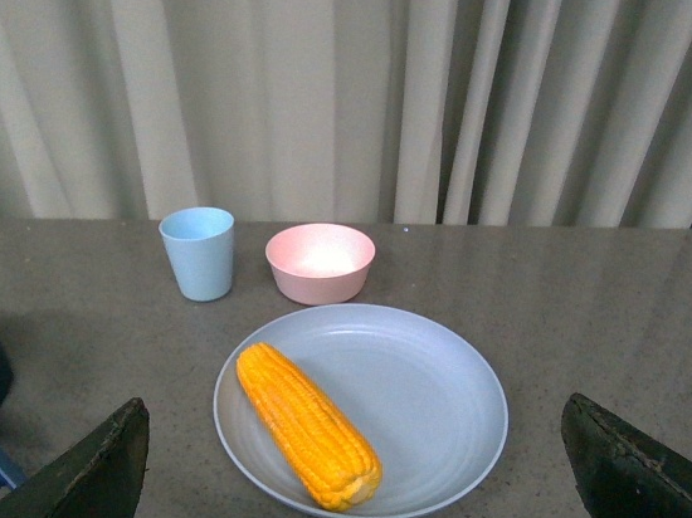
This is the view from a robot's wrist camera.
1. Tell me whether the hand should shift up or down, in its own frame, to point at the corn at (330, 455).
down
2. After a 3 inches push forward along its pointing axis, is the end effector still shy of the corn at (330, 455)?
yes
